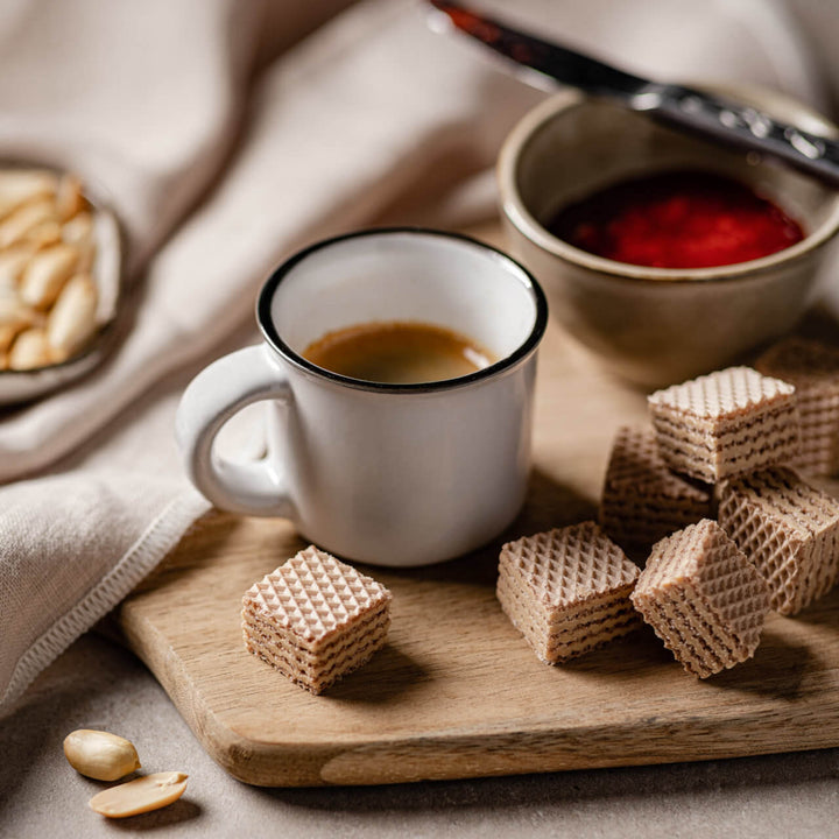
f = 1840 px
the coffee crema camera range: 0.418 m
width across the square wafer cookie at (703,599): 0.024 m
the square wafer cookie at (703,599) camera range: 0.360 m
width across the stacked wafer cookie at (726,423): 0.022 m
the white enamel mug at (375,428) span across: 0.082 m
